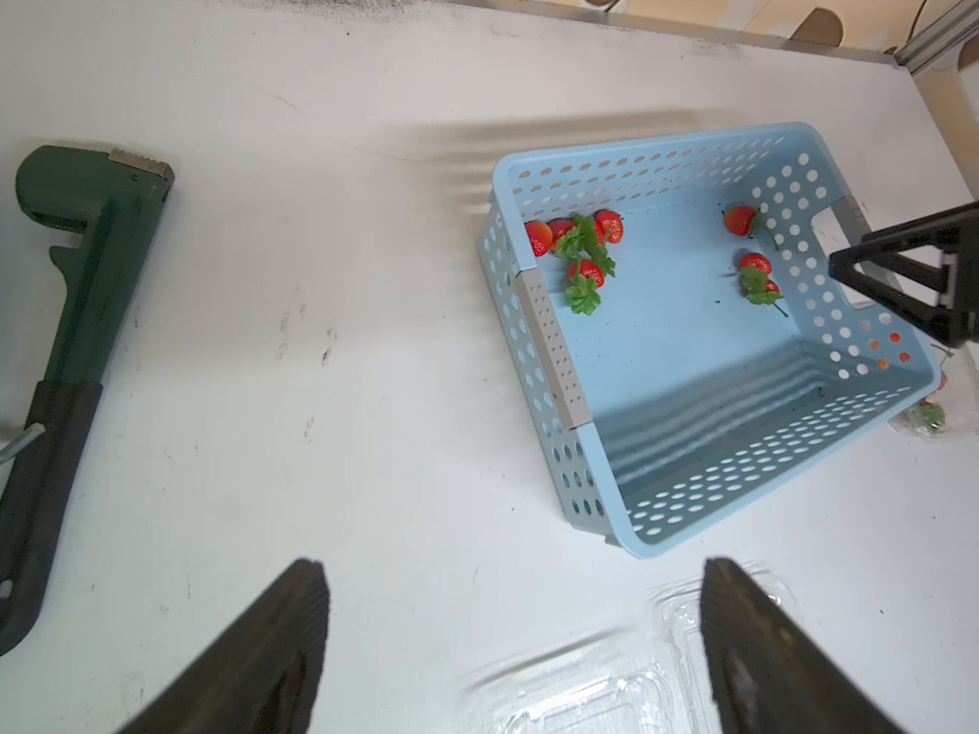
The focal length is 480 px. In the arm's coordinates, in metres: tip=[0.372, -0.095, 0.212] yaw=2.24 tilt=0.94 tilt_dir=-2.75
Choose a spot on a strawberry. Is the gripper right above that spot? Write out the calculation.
Strawberry: at (606, 218)
Where the gripper would land: (386, 555)
Error right in the picture ≈ 0.134 m
Error up in the picture ≈ 0.213 m
Picture right, in the arm's axes = (cos(yaw), sin(yaw)) = (cos(2.24), sin(2.24)) = (-0.620, 0.784)
Picture up, in the arm's axes = (-sin(yaw), cos(yaw)) = (-0.784, -0.620)
Move = error right × picture right + error up × picture up = 0.134 × (-0.620, 0.784) + 0.213 × (-0.784, -0.620) = (-0.250, -0.027) m
Goal = tip + move = (0.372, -0.095) + (-0.250, -0.027) = (0.122, -0.122) m
Length of the move = √((-0.250)² + (-0.027)²) = 0.251 m
Lined up (within 0.02 m)? 0.251 ≥ 0.02, so no
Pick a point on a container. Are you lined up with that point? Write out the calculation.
Container: at (688, 396)
Where the gripper would land: (386, 555)
Error right in the picture ≈ 0.208 m
Error up in the picture ≈ 0.098 m
Picture right, in the arm's axes = (cos(yaw), sin(yaw)) = (cos(2.24), sin(2.24)) = (-0.620, 0.784)
Picture up, in the arm's axes = (-sin(yaw), cos(yaw)) = (-0.784, -0.620)
Move = error right × picture right + error up × picture up = 0.208 × (-0.620, 0.784) + 0.098 × (-0.784, -0.620) = (-0.206, 0.102) m
Goal = tip + move = (0.372, -0.095) + (-0.206, 0.102) = (0.166, 0.007) m
Length of the move = √((-0.206)² + 0.102²) = 0.230 m
Lined up (within 0.02 m)? 0.230 ≥ 0.02, so no
